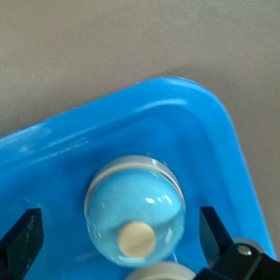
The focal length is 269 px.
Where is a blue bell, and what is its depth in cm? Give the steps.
Location: (136, 209)
Endpoints: (123, 157), (147, 265)
Span in the image = √((147 - 123)² + (265 - 157)²) = 111 px
True span ≈ 6.3 cm
Depth = focal length · true span / span in the image = 269 · 6.3 / 111 = 15.3 cm
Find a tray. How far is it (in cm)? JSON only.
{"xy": [20, 155], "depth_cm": 14.4}
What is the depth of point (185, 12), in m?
0.16
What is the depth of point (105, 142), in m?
0.17
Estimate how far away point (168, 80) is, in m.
0.14
